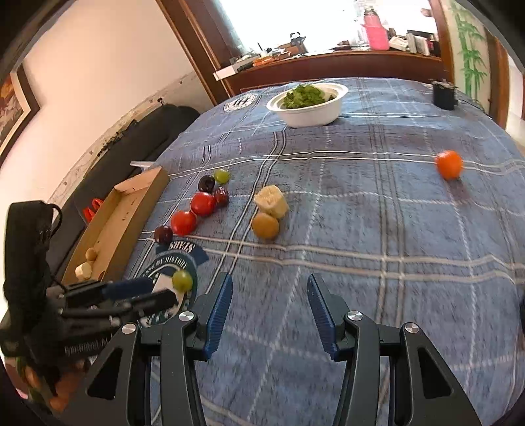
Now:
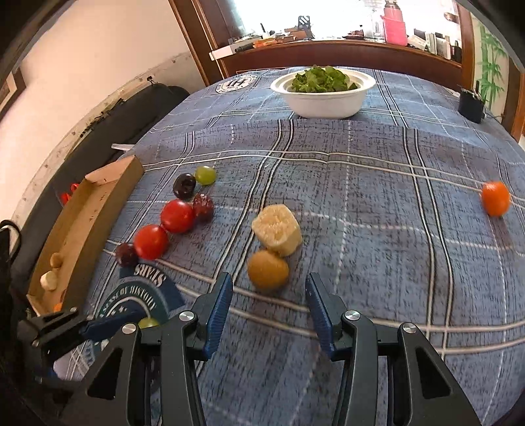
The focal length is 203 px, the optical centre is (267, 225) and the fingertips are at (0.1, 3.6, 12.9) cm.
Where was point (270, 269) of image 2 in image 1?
[265, 222]
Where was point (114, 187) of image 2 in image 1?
[146, 192]
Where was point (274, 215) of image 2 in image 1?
[268, 191]
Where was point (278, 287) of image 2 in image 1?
[272, 236]
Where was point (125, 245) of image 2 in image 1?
[161, 228]
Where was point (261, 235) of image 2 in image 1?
[259, 203]
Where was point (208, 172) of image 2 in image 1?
[224, 174]
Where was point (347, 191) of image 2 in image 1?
[321, 175]
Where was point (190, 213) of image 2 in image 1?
[212, 200]
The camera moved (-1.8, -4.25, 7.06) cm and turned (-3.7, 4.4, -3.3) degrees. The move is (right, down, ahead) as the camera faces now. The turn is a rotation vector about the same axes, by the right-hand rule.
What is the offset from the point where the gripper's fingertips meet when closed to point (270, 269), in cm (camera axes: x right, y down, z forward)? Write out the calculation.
Match in image 1: (265, 222)
Lens distortion: small
With the camera's turn undone = (265, 222) rotated by (3.7, -4.4, 3.3) degrees = (250, 208)
Disparity in y = 208 − 269 = -61 px
Pixels from centre = 208 − 225 = -17 px
Depth = (focal length × move down − pixels from centre × move ahead) / disparity = (203 × (-4.25) − (-17) × 7.06) / (-61) = (-862.75 − (-120.02)) / (-61) = -742.73 / (-61) = 12.2 cm
Right of the camera = (x − centre x) × depth / focal length = (270 − 267) × 12.2 / 203 = 0.2 cm
Down from the camera = (y − centre y) × depth / focal length = (269 − 225) × 12.2 / 203 = 2.6 cm
Offset = (right, down, depth) − fingertips = (0.2, 2.6, 12.2) − (0.1, 3.6, 12.9) = (0.1, -1.0, -0.7) cm
Would the fingertips close on that exact spot? maybe
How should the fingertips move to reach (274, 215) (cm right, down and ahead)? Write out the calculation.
Match in image 1: (268, 191)
Lens distortion: small
With the camera's turn undone = (268, 191) rotated by (3.7, -4.4, 3.3) degrees = (255, 177)
Disparity in y = 177 − 215 = -38 px
Pixels from centre = 177 − 225 = -48 px
Depth = (focal length × move down − pixels from centre × move ahead) / disparity = (203 × (-4.25) − (-48) × 7.06) / (-38) = (-862.75 − (-338.88)) / (-38) = -523.87 / (-38) = 13.8 cm
Right of the camera = (x − centre x) × depth / focal length = (274 − 267) × 13.8 / 203 = 0.5 cm
Down from the camera = (y − centre y) × depth / focal length = (215 − 225) × 13.8 / 203 = -0.7 cm
Offset = (right, down, depth) − fingertips = (0.5, -0.7, 13.8) − (0.1, 3.6, 12.9) = (0.4, -4.3, 0.9) cm
Would the fingertips close on that exact spot? no
